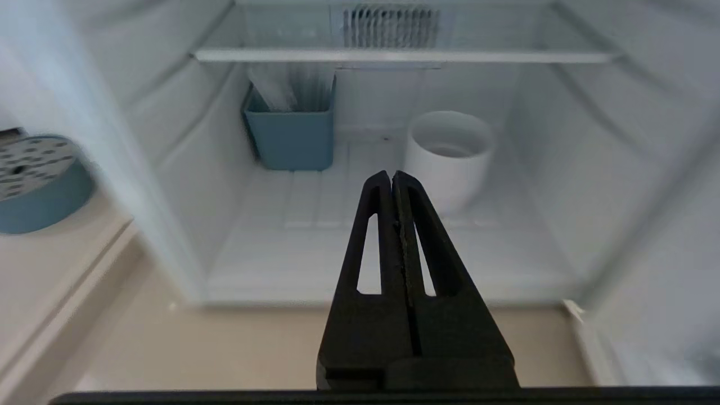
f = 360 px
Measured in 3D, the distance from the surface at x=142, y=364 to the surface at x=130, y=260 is 11cm.
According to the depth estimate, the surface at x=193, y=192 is 27cm from the camera.
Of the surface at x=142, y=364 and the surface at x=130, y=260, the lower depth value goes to the surface at x=142, y=364.
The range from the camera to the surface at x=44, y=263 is 39cm.
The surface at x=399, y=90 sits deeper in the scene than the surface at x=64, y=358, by 11cm.
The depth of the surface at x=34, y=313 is 34cm.
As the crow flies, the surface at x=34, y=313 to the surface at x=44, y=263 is 6cm.
